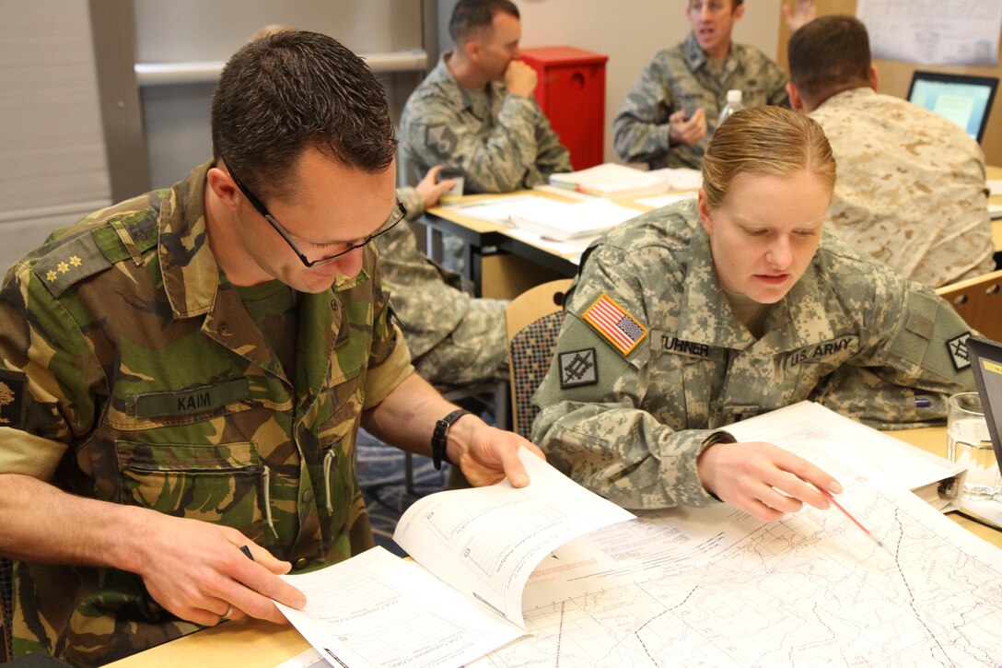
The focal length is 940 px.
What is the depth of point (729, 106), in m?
2.954
